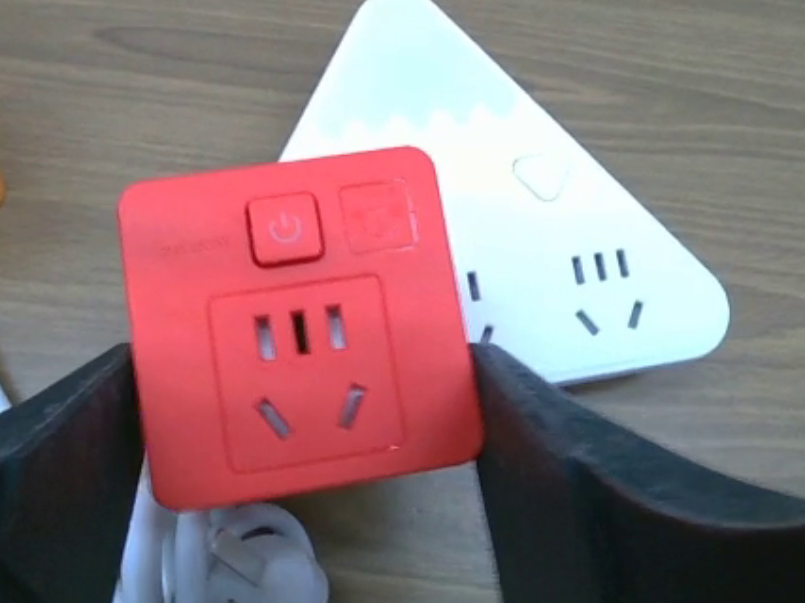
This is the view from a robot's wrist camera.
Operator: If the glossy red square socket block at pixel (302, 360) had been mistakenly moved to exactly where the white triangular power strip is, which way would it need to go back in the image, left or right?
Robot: Left
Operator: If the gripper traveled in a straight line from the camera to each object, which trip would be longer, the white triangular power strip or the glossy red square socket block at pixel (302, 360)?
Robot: The white triangular power strip
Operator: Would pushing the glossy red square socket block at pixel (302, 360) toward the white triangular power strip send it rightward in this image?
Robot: Yes
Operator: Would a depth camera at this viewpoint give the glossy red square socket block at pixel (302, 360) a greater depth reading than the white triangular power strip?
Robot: No
